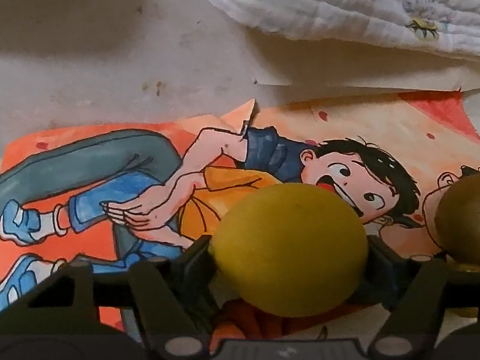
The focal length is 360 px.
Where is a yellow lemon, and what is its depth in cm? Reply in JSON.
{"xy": [291, 246], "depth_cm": 12.6}
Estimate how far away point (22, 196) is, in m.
0.16
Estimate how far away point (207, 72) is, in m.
0.22
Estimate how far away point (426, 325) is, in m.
0.07
